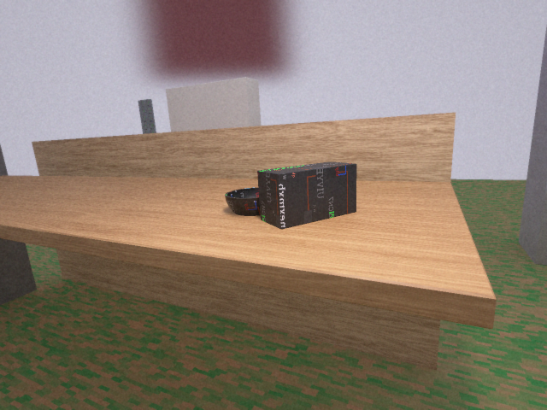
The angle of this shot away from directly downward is 77 degrees.
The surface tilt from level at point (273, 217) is 90 degrees.
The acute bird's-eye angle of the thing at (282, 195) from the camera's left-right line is 30 degrees.
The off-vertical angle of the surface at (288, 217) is 0 degrees.
